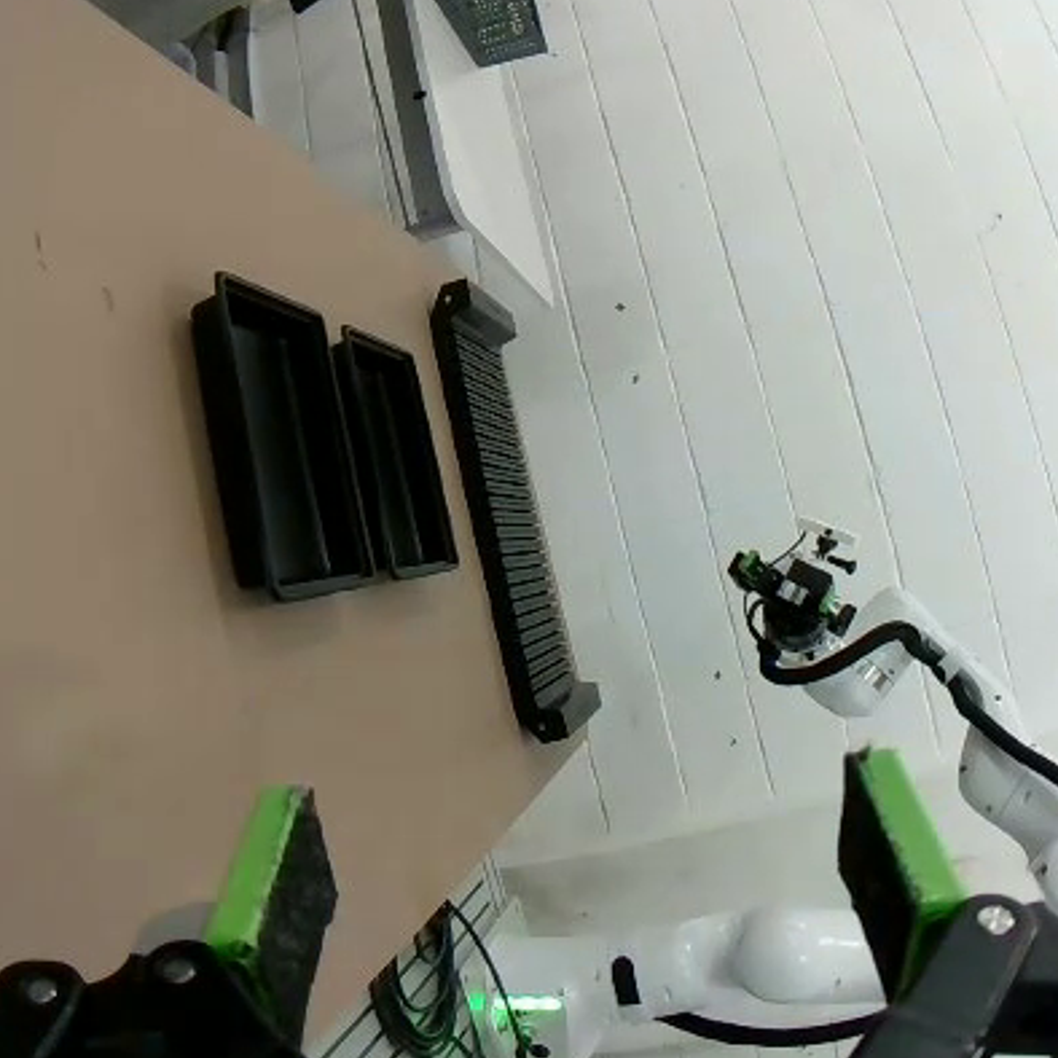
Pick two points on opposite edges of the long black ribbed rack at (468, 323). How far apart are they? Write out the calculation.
Physical size ≈ 46.8 cm
Edges: (460, 284), (564, 736)
Apparent size = √((564 - 460)² + (736 - 284)²) = 464 px
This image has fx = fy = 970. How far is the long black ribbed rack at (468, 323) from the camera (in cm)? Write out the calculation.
Distance = focal length · physical size / apparent size = 970 · 46.8 / 464 = 97.8 cm
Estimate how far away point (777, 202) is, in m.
2.122
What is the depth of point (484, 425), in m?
1.001
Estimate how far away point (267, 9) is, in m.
2.399
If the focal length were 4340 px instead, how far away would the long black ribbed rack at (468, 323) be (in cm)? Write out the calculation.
Distance = focal length · physical size / apparent size = 4340 · 46.8 / 464 = 437.7 cm
